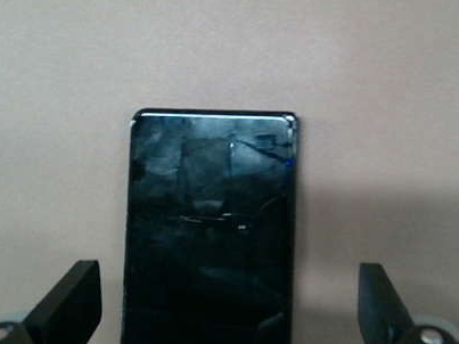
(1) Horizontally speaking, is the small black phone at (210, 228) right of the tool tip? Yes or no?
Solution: No.
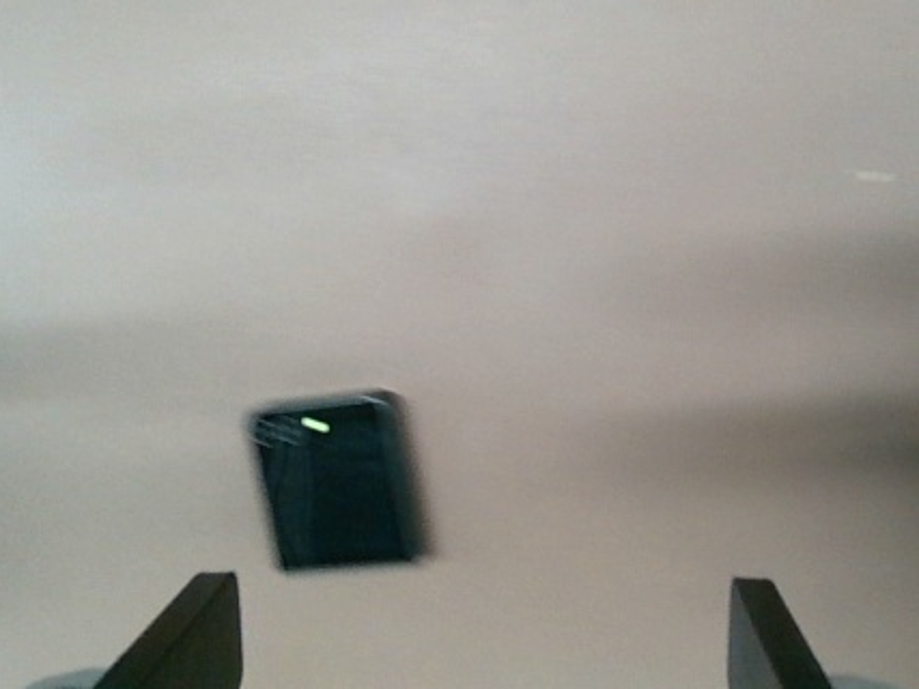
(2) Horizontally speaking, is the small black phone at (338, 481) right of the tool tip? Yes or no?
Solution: No.
